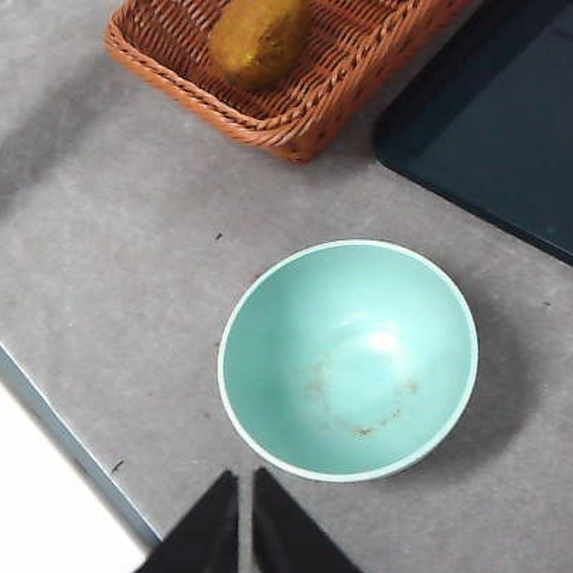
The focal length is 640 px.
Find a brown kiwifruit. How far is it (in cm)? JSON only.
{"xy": [258, 38], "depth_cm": 41.0}
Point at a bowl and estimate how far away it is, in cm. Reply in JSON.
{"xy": [348, 362], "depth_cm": 34.7}
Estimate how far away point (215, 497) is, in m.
0.108
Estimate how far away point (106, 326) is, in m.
0.415
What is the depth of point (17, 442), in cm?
40.1
